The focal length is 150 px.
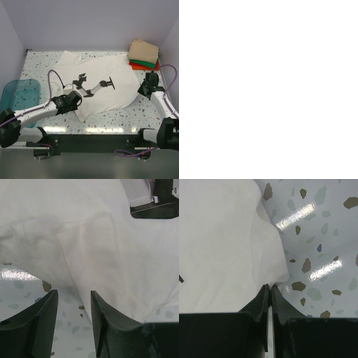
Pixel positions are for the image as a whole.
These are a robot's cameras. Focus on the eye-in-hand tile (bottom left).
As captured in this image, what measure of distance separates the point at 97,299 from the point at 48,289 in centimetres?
10.0

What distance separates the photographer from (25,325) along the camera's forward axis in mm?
63

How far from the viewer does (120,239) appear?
197 mm

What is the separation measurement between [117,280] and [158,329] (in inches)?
6.91

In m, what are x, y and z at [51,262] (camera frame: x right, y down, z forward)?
(-0.049, -0.008, 0.187)

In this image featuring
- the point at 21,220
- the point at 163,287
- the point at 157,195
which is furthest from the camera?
the point at 163,287

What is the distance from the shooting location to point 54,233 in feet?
0.582

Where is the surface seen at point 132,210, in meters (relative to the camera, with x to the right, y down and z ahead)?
(0.056, -0.075, 0.191)

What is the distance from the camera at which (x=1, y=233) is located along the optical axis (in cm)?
15.8

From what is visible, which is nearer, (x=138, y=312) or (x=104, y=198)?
(x=104, y=198)

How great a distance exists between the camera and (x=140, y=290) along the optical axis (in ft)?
0.709

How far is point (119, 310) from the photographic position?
216mm

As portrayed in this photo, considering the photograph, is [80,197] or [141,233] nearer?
[80,197]

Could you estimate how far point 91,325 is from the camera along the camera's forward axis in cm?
21.5

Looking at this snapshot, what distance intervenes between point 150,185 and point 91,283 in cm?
14.7

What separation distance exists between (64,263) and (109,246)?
64 mm

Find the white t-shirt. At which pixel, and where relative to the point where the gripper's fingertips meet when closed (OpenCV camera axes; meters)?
(109, 253), offset (0.043, -0.045, 0.050)

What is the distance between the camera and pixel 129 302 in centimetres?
21.7
